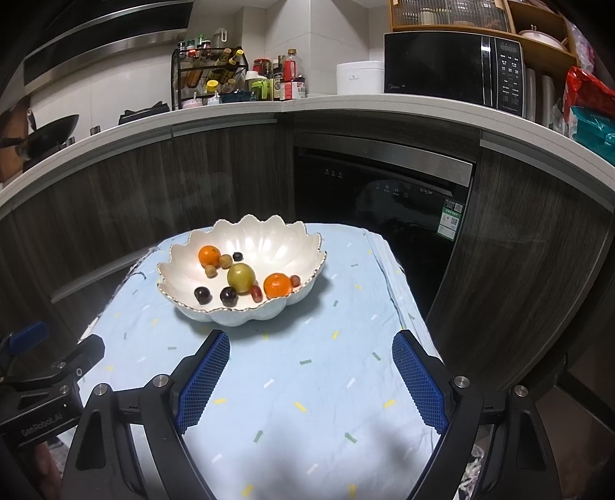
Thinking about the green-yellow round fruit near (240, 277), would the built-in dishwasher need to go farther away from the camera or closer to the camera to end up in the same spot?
Closer.
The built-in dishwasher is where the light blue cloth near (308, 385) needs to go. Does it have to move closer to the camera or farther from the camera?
Farther.
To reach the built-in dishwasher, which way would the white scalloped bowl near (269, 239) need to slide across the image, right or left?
Right.
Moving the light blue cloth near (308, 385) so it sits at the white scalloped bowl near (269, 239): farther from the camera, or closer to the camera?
Farther.
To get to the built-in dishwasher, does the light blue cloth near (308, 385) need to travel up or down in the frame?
Up.
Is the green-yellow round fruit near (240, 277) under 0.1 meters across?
Yes.
